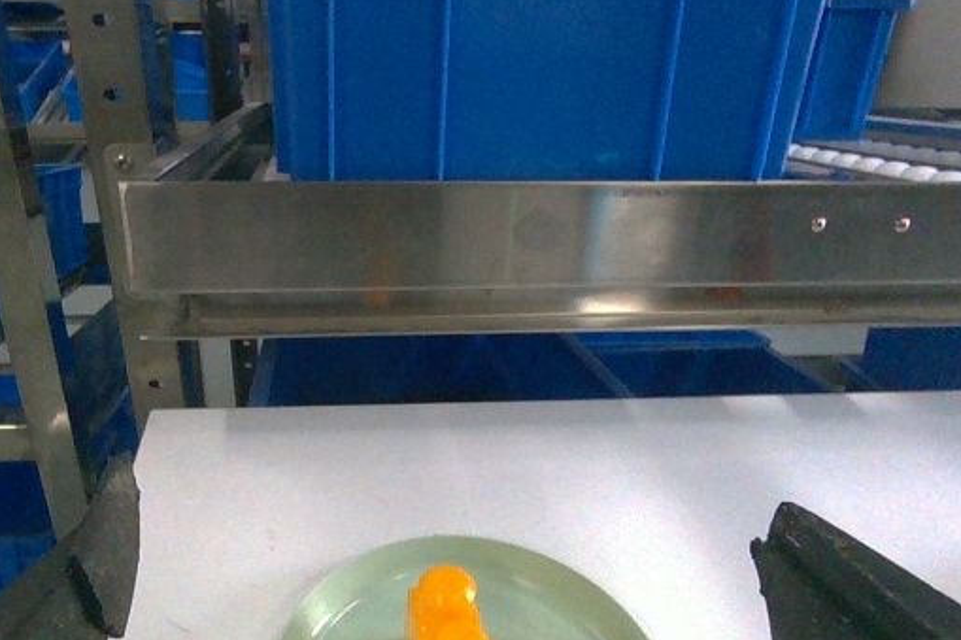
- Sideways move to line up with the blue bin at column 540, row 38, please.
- Right by 9.0cm.
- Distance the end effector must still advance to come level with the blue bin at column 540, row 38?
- About 39.8cm.
